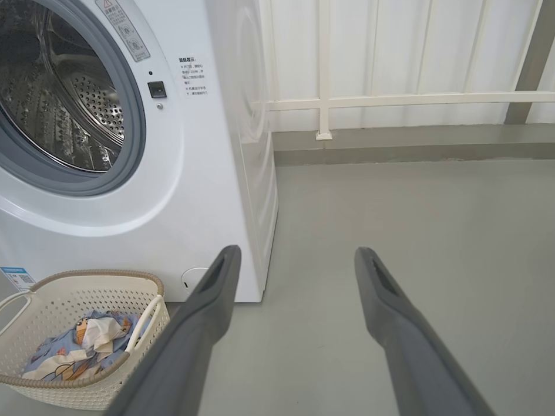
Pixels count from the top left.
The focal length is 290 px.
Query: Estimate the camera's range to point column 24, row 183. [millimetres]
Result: 517
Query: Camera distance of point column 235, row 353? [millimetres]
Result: 552
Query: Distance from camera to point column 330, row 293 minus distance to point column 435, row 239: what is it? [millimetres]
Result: -112
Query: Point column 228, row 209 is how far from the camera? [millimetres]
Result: 488
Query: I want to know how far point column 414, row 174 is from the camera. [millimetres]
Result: 1065
